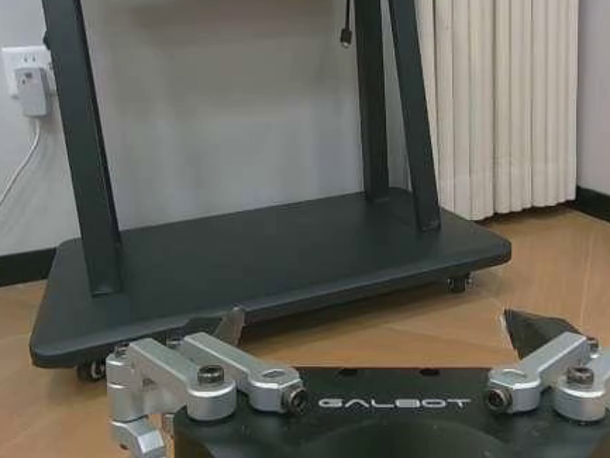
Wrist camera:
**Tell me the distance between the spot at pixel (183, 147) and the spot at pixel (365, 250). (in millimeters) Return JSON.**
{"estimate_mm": 454}

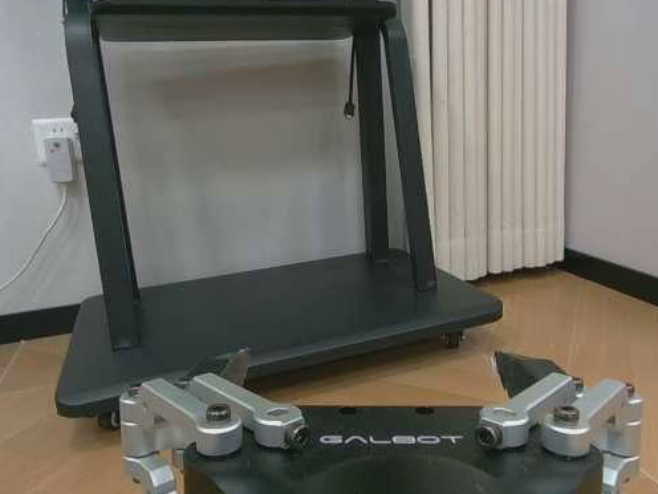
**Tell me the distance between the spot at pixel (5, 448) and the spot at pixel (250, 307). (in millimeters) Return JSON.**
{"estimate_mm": 412}

